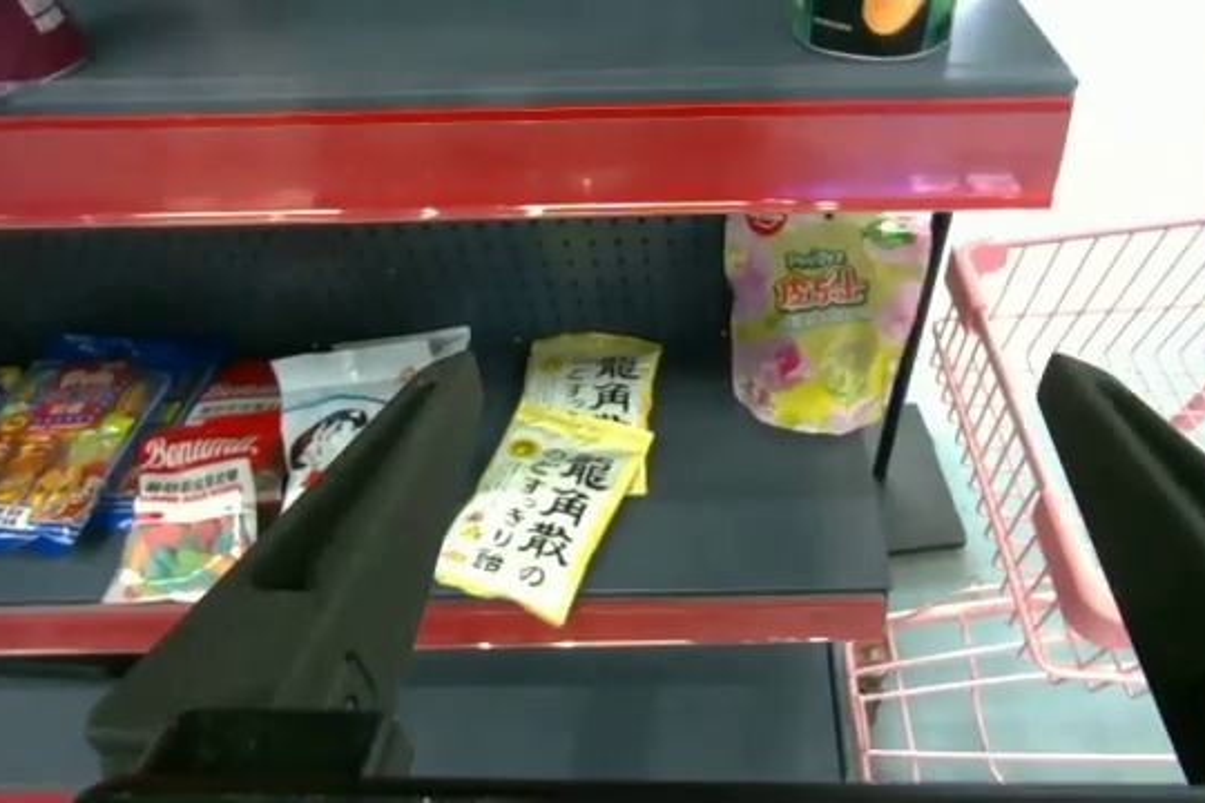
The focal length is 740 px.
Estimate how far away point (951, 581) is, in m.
1.176
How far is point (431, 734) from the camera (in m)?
0.890
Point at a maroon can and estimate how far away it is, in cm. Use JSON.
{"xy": [36, 41], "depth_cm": 27.9}
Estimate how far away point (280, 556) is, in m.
0.079
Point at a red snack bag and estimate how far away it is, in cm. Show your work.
Pixel: (208, 460)
Endpoints: (177, 601), (220, 419)
Size in the image = sqrt((220 - 177)^2 + (601 - 419)^2) = 187 px
True size: about 16.0 cm
Distance from the camera = focal length * true size / size in the image = 740 * 16.0 / 187 = 63.3 cm
